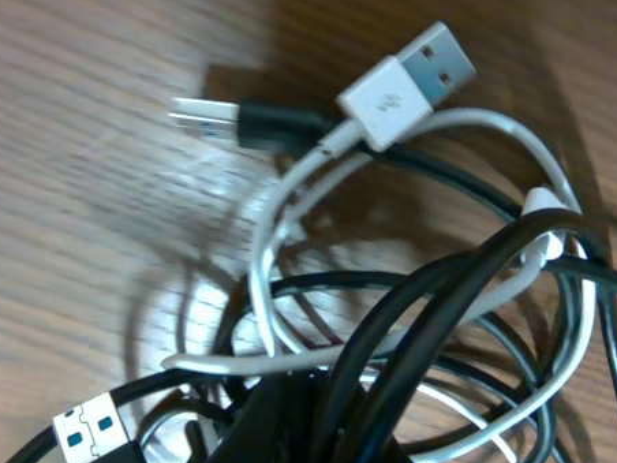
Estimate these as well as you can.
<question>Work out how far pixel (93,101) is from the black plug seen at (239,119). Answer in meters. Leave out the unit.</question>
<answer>0.034</answer>
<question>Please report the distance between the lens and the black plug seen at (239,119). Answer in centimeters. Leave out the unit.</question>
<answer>9.8</answer>
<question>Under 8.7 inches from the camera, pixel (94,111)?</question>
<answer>Yes.</answer>
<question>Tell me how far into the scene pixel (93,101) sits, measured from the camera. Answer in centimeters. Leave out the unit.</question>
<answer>10.1</answer>
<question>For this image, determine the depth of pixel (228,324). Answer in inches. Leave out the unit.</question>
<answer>5.0</answer>
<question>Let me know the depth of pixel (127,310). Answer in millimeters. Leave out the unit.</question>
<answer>129</answer>
